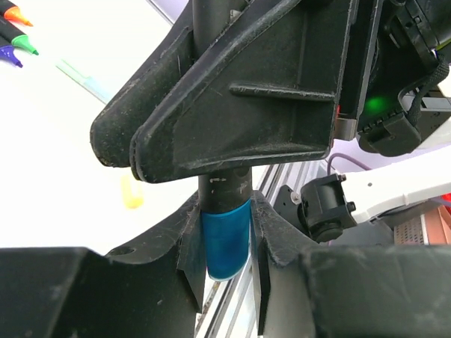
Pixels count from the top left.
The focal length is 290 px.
the green cap at (x=20, y=42) lateral side relative to the gripper:
Left.
approach-axis distance from fingertips to the green cap at (x=20, y=42):
27cm.
the blue pen cap at (x=226, y=229) depth value:
11cm.
